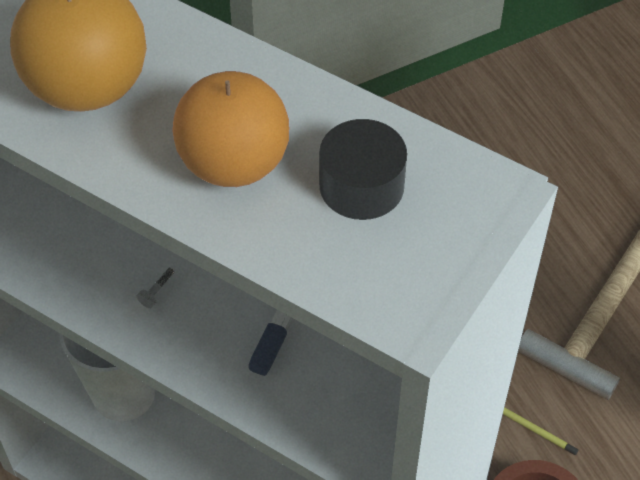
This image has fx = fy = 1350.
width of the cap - 4.9 cm.
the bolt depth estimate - 99.0 cm.
